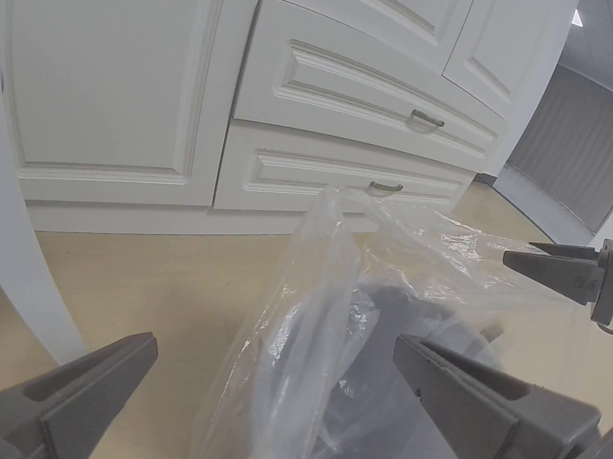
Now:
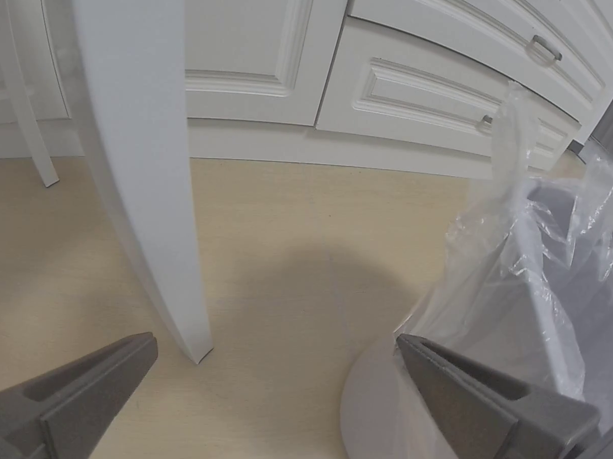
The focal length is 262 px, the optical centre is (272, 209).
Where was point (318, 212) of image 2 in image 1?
[217, 282]
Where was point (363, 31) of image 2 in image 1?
[247, 128]
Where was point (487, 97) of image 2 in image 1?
[372, 167]
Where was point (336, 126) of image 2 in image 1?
[231, 205]
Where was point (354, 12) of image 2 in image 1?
[237, 115]
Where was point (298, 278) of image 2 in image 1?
[196, 342]
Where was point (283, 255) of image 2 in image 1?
[183, 323]
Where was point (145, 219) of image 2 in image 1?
[50, 341]
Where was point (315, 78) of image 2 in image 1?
[208, 168]
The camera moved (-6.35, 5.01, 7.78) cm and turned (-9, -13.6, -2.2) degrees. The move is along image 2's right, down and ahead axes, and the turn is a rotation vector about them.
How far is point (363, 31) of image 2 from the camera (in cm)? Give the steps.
Same point in image 1: (247, 128)
Lens distortion: too large to triangulate
Depth ≈ 30.3 cm
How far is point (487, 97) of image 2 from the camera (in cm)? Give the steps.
Same point in image 1: (372, 167)
Lens distortion: too large to triangulate
Depth ≈ 38.7 cm
